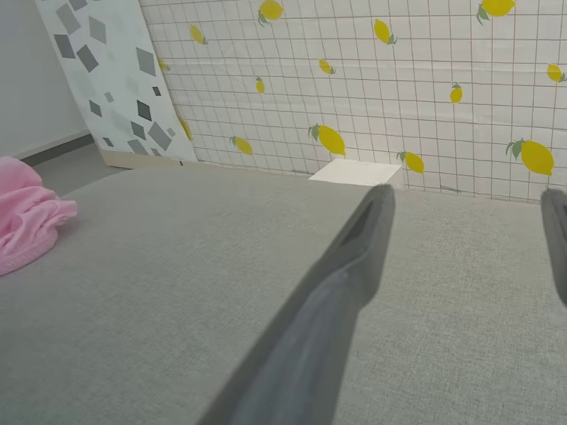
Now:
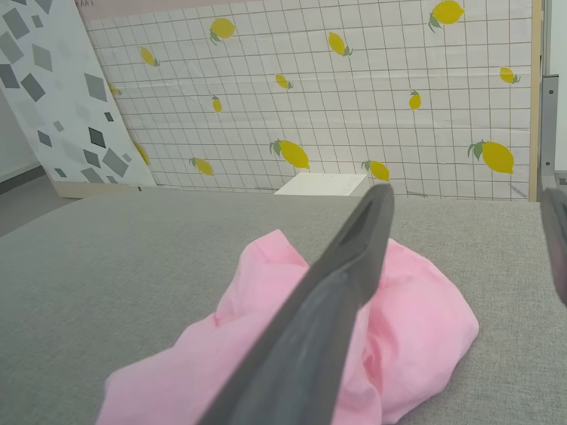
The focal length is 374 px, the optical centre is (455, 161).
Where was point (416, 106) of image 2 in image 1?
[457, 99]
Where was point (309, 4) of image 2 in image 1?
out of view
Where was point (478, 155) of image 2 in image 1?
[516, 153]
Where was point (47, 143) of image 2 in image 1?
[98, 112]
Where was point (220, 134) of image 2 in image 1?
[261, 115]
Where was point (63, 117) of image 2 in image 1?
[114, 89]
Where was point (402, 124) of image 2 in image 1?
[441, 116]
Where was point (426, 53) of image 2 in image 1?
[471, 46]
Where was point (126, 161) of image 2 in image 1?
[170, 135]
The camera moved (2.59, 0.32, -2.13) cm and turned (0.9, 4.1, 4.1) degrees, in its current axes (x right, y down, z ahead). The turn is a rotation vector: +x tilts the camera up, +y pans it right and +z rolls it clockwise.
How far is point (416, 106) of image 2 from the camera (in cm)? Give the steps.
In image 1: (457, 99)
Lens distortion: small
With the camera's turn undone = (457, 99) rotated by (-0.9, -4.1, -4.1) degrees = (426, 106)
Parallax in x = 426 − 416 = 10 px
Pixels from centre = 426 − 455 = -29 px
Depth = (focal length × move right − pixels from centre × move ahead) ÷ parallax = (374 × 2.59 − (-29) × (-2.13)) ÷ 10 = (968.66 − 61.77) ÷ 10 = 906.89 ÷ 10 = 90.7 cm
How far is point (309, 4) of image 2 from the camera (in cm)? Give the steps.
In image 1: out of view, so can't triangulate
Depth by eye ≈ 85.5 cm
